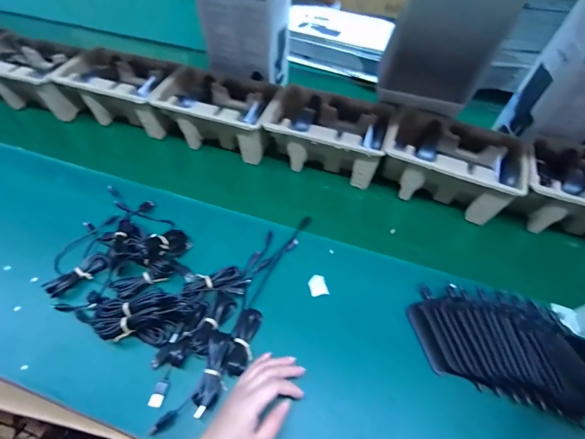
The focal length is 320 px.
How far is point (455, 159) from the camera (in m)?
0.537
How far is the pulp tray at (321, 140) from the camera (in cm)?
63.0
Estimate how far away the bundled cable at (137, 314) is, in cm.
44.0
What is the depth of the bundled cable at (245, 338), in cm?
43.5
